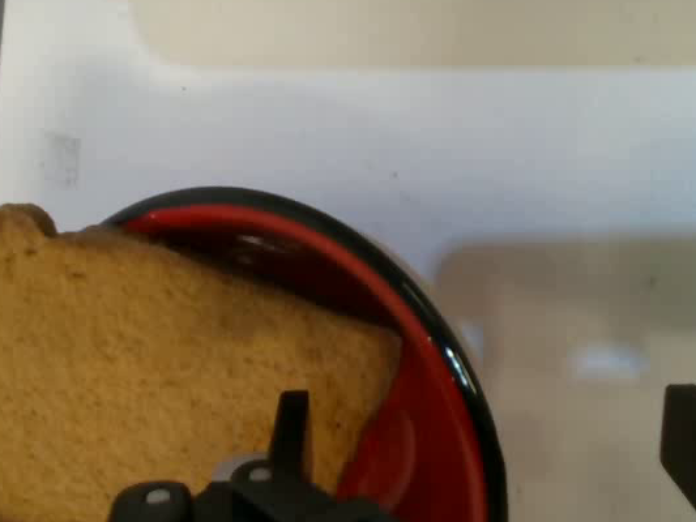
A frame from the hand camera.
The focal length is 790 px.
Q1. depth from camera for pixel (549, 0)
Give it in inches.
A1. 8.9 inches

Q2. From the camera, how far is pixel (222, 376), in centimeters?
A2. 21.4 centimeters

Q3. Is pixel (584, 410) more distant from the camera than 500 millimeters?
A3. nope

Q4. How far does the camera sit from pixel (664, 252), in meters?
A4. 0.216 meters

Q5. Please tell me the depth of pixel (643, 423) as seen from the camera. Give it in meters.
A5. 0.221 meters

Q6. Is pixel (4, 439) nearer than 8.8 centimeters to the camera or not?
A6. nope

